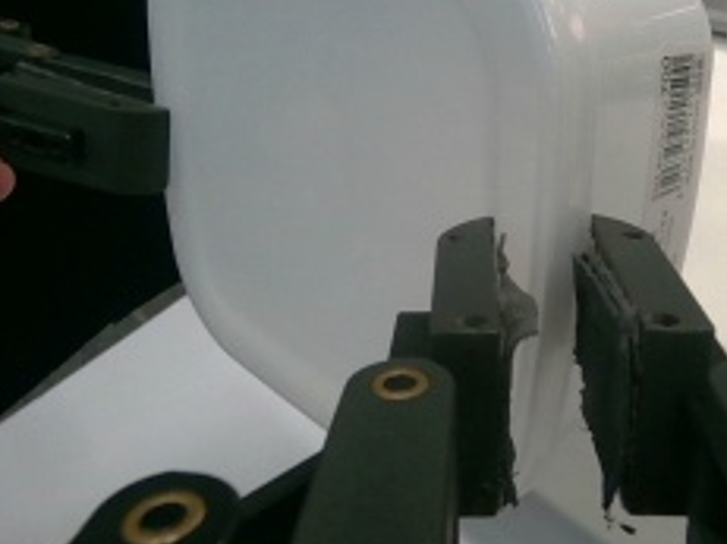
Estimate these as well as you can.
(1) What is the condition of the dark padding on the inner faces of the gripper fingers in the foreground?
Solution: Worn and ragged.
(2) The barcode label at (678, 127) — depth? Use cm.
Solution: 13.3
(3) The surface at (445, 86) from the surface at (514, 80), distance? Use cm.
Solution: 2.1
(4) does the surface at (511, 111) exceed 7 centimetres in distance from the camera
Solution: Yep
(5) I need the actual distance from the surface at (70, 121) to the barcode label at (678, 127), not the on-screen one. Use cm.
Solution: 16.3
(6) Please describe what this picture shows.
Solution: A translucent white container with rounded corners is seen close up, with dark gripper fingers in front of it and another dark gripper at its left edge.
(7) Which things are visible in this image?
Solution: A whitish plastic container, a barcode, dark gripper parts and a white surface are visible.
